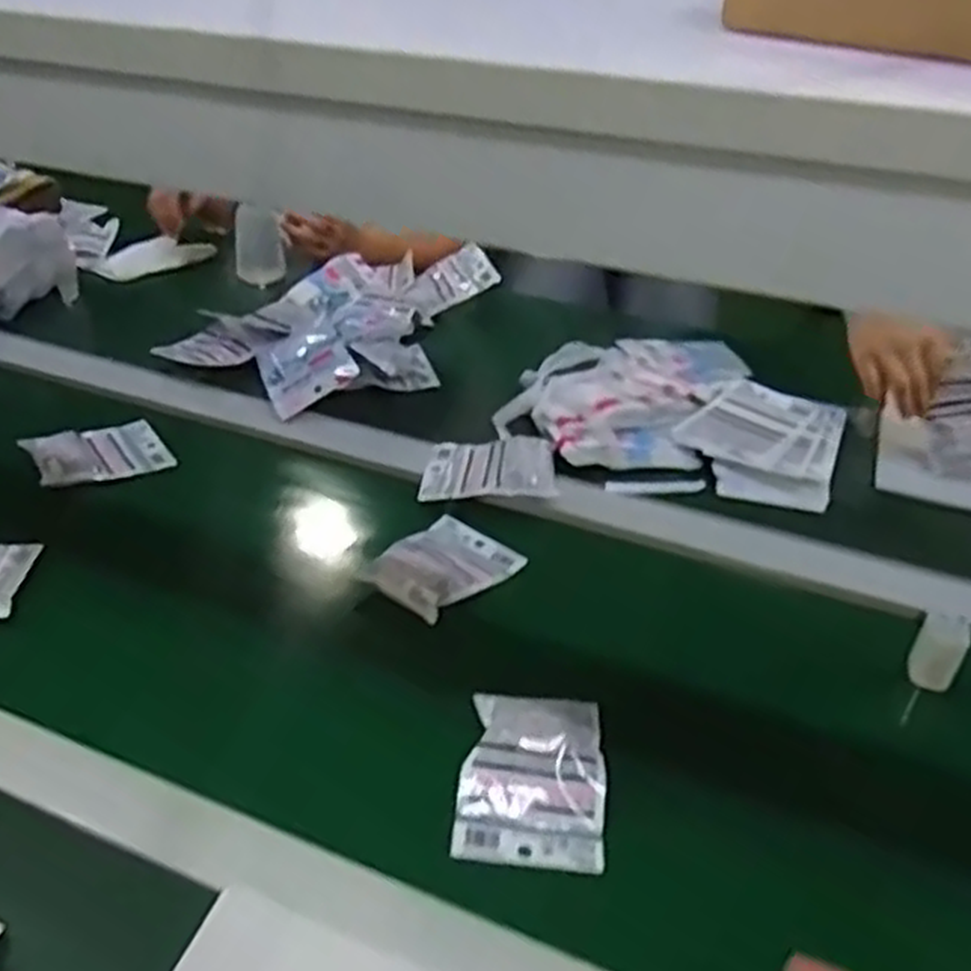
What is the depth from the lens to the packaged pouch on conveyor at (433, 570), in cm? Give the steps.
Opposite edges: (359, 578), (527, 560)
True size parallel to the image plane ≈ 14.9 cm
Apparent size = √((527 - 359)² + (578 - 560)²) = 169 px
Focal length ≈ 910 px
Depth = focal length × true size / apparent size = 910 × 14.9 / 169 = 80.2 cm
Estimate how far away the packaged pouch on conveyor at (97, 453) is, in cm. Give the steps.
Opposite edges: (17, 442), (176, 464)
True size parallel to the image plane ≈ 16.4 cm
Apparent size = √((176 - 17)² + (464 - 442)²) = 161 px
Depth = focal length × true size / apparent size = 910 × 16.4 / 161 = 92.7 cm
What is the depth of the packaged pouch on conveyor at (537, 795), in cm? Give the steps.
Opposite edges: (528, 697), (528, 868)
True size parallel to the image plane ≈ 11.7 cm
Apparent size = 868 - 697 = 171 px
Depth = focal length × true size / apparent size = 910 × 11.7 / 171 = 62.3 cm
